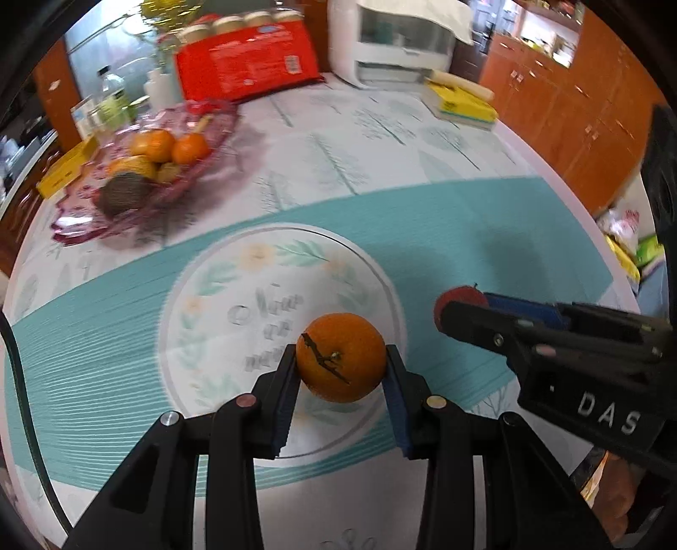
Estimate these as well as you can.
The distance between the lens and pixel (x=351, y=135) is 0.330 meters.
The distance between the lens and pixel (x=193, y=111) is 0.275 meters.
The distance from the camera to pixel (x=218, y=344) exceeds that to pixel (x=494, y=483) by 0.135 meters.
Seen from the camera, pixel (x=290, y=258) lies at a depth of 0.224 meters.
The estimated depth of pixel (x=157, y=348) from the camera is 0.177 meters.
The 3D distance between pixel (x=193, y=111) and pixel (x=405, y=344) comes to 0.409 meters.
